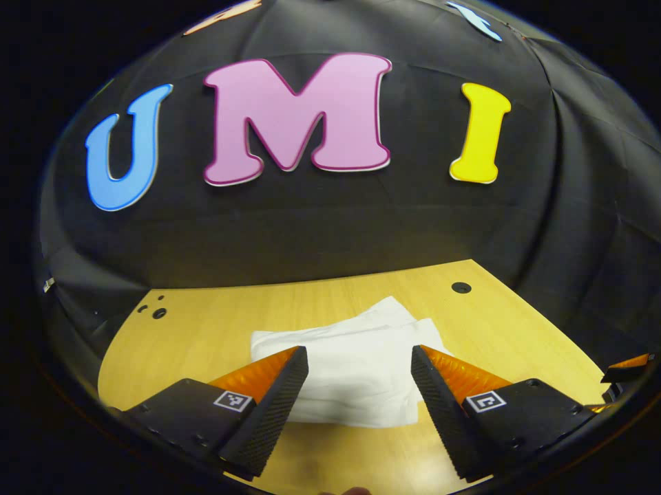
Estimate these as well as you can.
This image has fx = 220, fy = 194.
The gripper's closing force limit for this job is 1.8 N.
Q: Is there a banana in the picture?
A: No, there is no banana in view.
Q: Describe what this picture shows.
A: A gripper with two orange and black fingers reaches over a light wooden table with a folded white cloth-like item on it, in front of a black backdrop with colourful letters spelling UMI.
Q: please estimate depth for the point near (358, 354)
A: Around 32.2 centimetres.
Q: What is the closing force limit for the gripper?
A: The closing force limit is 1.8 N.
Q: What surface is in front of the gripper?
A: It is a light, yellowish wooden tabletop.
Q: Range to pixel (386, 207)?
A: About 43.6 centimetres.
